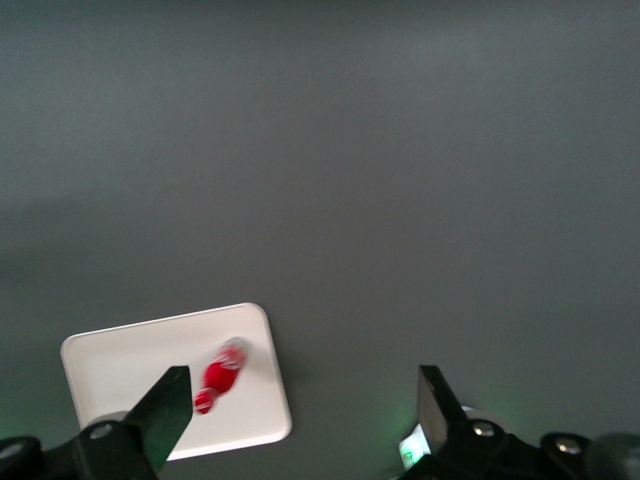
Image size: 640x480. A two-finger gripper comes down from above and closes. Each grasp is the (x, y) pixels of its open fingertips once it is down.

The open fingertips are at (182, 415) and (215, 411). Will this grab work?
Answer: No

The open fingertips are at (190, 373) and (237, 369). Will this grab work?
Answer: No

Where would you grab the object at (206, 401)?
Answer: [[190, 391], [237, 391]]

